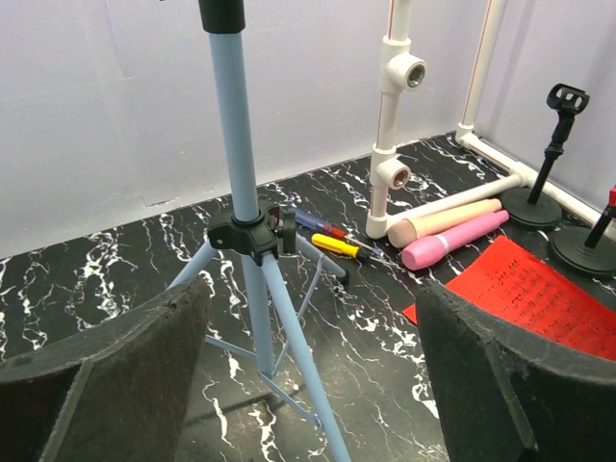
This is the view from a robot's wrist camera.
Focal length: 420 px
Depth estimate for the tripod pole at (239, 173), please.
a. 30cm
b. 53cm
a
I want to know how far point (313, 164) is from the camera.
a. 135cm
b. 89cm
b
depth from camera for point (304, 424)
a. 47cm
b. 31cm
a
camera distance: point (201, 236) less than point (104, 73)?
a. Yes
b. No
b
Can you tell how far point (113, 277) is from the camera?
a. 137cm
b. 65cm
b
Need depth of point (543, 94) from the camera.
a. 85cm
b. 46cm
a
how about point (137, 88), is it farther than 44cm from the camera
a. No
b. Yes
b
dist point (313, 164) to the tripod pole at (239, 173)?
a. 60cm
b. 252cm
c. 516cm
d. 123cm
a
